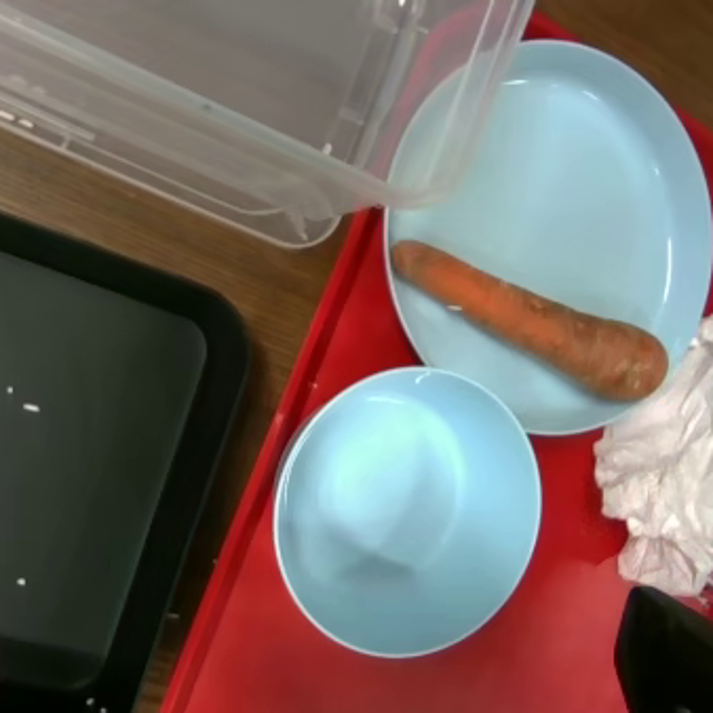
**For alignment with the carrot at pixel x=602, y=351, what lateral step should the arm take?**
right 134 mm

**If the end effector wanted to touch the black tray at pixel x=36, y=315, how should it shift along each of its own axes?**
left 110 mm, down 25 mm, forward 187 mm

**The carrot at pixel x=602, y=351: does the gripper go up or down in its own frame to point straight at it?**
down

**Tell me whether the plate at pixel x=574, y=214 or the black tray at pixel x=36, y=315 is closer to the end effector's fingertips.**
the black tray

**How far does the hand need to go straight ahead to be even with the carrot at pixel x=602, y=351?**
218 mm

